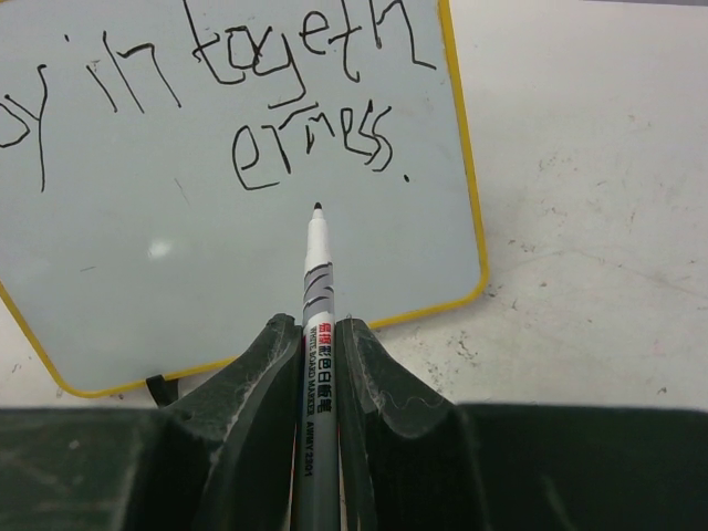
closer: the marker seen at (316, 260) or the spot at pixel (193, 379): the marker seen at (316, 260)
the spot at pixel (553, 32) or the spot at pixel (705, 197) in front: the spot at pixel (705, 197)
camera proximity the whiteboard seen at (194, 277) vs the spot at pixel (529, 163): the whiteboard seen at (194, 277)
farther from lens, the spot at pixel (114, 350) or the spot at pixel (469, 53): the spot at pixel (469, 53)
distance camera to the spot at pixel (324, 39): 285 millimetres
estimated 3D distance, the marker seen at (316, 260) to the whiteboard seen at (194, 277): 209 millimetres
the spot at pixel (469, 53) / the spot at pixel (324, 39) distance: 307 millimetres
